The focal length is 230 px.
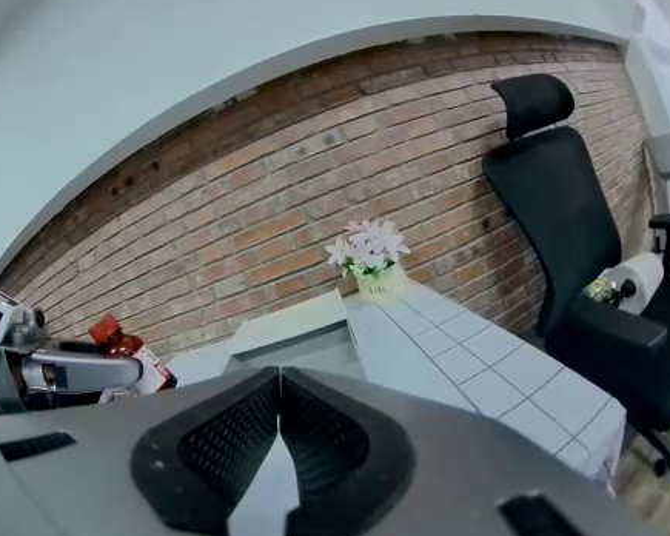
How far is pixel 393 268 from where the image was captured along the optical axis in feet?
1.881

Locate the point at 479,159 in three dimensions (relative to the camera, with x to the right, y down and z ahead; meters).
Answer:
(0.488, -0.341, 0.698)

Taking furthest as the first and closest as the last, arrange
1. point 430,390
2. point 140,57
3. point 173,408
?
point 140,57
point 430,390
point 173,408

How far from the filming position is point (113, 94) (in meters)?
0.379

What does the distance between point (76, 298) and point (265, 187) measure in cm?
94.1

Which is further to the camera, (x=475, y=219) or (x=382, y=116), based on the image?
(x=475, y=219)

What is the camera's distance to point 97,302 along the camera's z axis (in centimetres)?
61.1

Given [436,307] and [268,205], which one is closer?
[436,307]

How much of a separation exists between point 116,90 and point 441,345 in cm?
101.6

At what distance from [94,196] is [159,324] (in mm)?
554

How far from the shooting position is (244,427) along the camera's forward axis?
74mm

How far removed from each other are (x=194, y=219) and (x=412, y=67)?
862 millimetres

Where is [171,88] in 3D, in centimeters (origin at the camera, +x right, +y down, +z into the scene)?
(-40.5, -48.6, 41.8)

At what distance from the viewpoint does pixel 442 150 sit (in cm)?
68.0

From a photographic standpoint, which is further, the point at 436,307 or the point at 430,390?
the point at 436,307

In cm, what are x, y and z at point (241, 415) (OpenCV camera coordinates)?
(-3.1, 5.4, 7.2)

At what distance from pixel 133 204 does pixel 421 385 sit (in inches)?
35.94

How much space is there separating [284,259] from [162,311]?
47.4cm

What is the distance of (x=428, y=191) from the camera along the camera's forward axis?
69.5 cm

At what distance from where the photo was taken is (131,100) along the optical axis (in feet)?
1.309

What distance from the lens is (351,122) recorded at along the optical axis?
2.076ft

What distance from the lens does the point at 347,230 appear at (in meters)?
0.683

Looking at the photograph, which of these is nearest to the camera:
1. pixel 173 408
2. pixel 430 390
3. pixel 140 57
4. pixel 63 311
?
pixel 173 408
